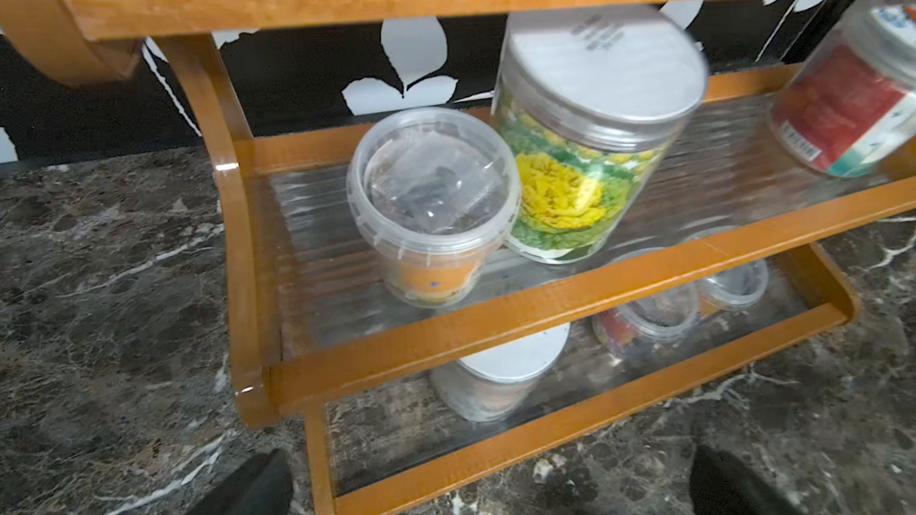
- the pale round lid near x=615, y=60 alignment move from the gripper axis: right: 0.05 m, up: 0.07 m
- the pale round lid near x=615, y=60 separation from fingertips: 0.14 m
